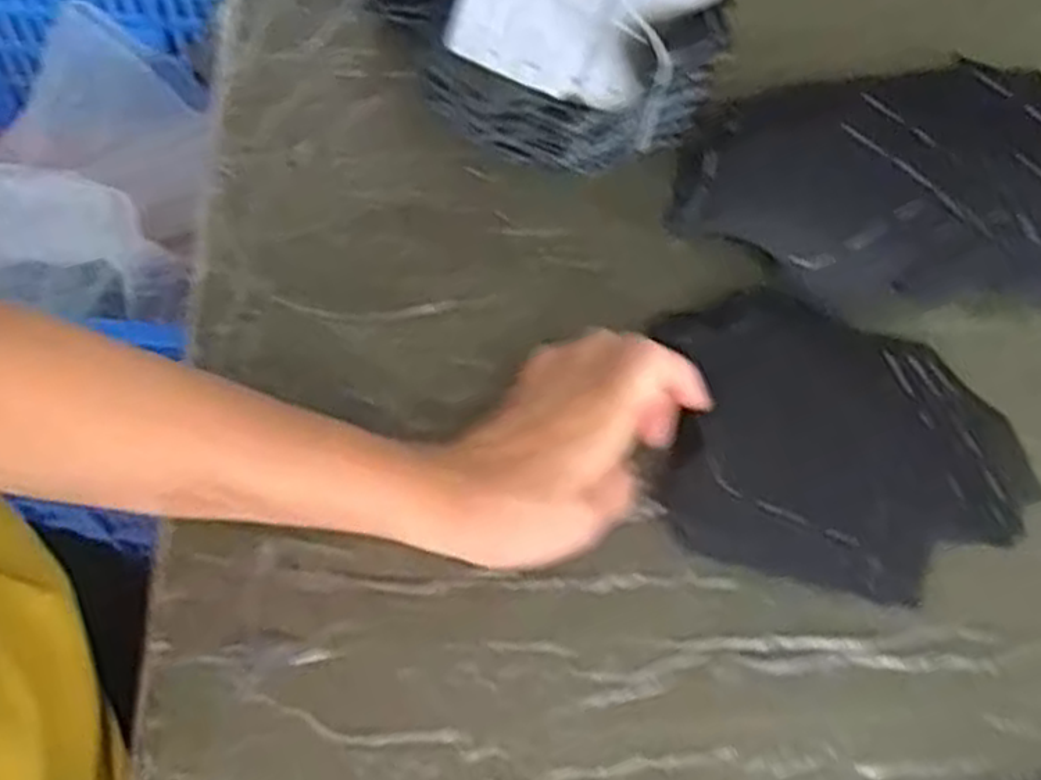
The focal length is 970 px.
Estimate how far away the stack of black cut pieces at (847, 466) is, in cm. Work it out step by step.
Endpoints: (650, 328), (1040, 495)
Physical size ≈ 19.9 cm
Size in pixels = √((1040 − 650)² + (495 − 328)²) = 424 px
Distance from the camera = focal length × physical size / size in pixels = 970 × 19.9 / 424 = 45.5 cm
